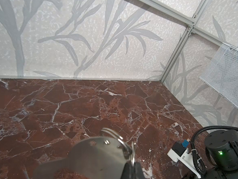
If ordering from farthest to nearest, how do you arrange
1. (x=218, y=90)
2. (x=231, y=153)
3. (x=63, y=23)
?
(x=218, y=90) > (x=63, y=23) > (x=231, y=153)

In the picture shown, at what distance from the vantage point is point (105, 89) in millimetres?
664

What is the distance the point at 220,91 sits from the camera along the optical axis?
60.2 centimetres

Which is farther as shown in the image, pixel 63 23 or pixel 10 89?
pixel 63 23

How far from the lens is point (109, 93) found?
644 mm

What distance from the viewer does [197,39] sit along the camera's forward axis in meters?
0.772

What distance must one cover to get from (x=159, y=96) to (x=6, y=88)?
26.47 inches

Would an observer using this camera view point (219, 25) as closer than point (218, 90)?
No

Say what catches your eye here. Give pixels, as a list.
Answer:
- keyring [94, 161]

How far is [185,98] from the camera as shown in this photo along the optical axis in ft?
2.762

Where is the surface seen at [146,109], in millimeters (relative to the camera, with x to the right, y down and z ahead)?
(133, 92, 644)

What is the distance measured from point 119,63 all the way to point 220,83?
1.744ft

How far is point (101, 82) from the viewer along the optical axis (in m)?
0.694

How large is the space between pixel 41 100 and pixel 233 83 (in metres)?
0.811

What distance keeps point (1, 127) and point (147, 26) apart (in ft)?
2.208

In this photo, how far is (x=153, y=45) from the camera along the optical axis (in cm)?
78.3

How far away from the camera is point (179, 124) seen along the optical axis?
2.111 ft

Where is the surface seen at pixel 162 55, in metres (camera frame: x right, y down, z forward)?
(0.282, -0.203, 0.861)
